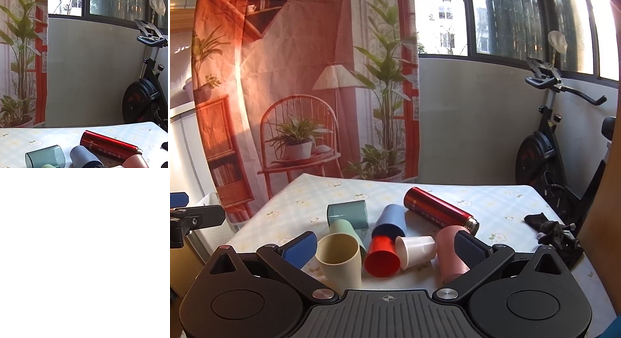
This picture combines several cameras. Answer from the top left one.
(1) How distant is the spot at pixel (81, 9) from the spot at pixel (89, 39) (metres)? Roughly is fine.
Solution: 0.31 metres
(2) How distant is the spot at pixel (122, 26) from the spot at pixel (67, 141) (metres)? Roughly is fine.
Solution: 1.42 metres
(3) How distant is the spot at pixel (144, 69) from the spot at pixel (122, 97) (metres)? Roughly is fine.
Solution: 0.37 metres
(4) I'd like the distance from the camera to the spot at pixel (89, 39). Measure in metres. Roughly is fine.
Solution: 1.68 metres
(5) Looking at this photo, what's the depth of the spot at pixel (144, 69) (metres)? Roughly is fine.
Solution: 1.81 metres
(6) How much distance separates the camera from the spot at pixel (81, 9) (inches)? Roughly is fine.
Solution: 67 inches
